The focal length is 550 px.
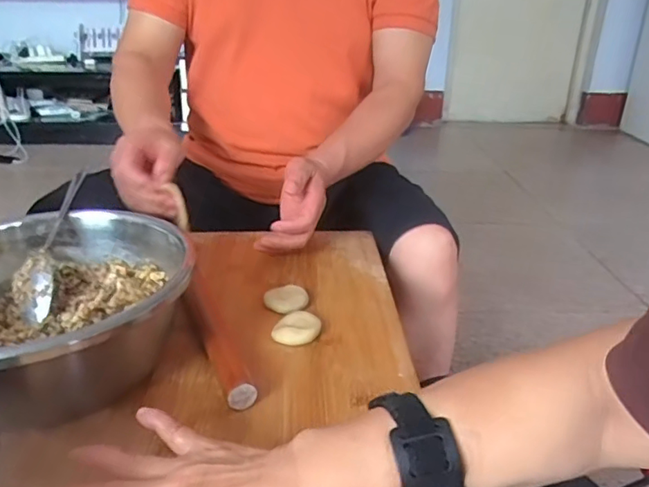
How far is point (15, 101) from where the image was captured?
2465 millimetres

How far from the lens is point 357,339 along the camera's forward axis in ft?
1.76

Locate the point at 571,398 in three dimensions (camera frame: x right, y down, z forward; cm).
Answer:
(14.3, 9.0, 31.9)

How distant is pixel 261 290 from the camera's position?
0.63m

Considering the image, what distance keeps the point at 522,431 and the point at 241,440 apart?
8.67 inches

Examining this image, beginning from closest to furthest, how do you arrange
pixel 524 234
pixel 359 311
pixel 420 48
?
pixel 359 311, pixel 420 48, pixel 524 234

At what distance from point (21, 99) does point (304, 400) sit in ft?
8.33

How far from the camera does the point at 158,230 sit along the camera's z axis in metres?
0.56

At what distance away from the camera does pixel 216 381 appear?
0.48m

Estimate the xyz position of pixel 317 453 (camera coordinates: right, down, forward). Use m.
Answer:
(-0.004, 0.124, 0.324)

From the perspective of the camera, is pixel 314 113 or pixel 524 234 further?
pixel 524 234

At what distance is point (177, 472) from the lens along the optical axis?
0.34 m

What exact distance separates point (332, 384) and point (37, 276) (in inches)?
11.21

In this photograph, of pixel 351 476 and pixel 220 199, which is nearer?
pixel 351 476

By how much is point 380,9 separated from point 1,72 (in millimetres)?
2179

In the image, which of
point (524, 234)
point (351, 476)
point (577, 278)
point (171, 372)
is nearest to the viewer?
point (351, 476)

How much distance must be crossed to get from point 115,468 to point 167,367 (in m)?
0.17

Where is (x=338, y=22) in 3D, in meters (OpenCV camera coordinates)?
(0.021, -0.325, 0.810)

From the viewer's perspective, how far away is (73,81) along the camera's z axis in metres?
2.55

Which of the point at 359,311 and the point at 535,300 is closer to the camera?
the point at 359,311

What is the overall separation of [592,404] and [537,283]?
4.149 ft

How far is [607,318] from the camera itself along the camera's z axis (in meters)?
1.40

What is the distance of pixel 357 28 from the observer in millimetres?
826
